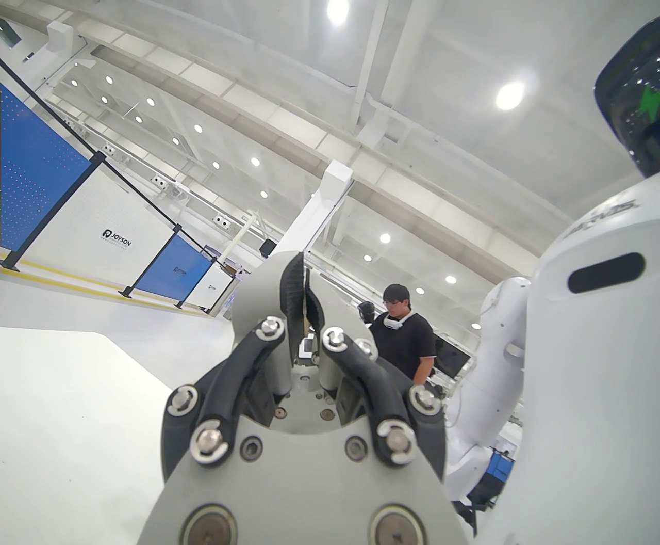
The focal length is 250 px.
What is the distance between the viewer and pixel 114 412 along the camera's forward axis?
1.328 feet

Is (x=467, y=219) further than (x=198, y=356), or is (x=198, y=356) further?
(x=467, y=219)

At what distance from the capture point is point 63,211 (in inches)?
76.16

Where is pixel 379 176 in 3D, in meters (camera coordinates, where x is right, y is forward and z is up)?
(1.008, 3.655, 1.475)

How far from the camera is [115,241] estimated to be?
2575mm

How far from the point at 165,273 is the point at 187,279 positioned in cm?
58.3

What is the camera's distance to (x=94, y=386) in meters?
0.427

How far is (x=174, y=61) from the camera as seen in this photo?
4.035 metres

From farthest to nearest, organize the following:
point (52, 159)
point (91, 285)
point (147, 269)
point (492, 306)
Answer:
point (147, 269), point (91, 285), point (52, 159), point (492, 306)

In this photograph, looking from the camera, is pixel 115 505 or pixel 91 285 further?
pixel 91 285

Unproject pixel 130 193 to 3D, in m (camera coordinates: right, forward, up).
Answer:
(-1.839, 2.419, 0.833)

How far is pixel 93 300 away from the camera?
7.547ft

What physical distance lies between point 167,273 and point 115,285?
758mm

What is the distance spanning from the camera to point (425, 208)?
3.571 metres

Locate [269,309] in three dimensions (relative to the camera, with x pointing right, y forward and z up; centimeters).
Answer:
(-1.8, 10.7, -1.5)

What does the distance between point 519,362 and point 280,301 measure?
452mm

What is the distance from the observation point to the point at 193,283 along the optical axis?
14.331 feet

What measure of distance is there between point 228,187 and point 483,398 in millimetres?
6830

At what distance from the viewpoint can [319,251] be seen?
251.10 inches

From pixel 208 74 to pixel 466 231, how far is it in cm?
487.9

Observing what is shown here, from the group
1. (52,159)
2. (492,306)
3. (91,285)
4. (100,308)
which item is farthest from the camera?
(91,285)

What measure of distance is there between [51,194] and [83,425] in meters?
2.379

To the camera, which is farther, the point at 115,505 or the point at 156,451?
the point at 156,451
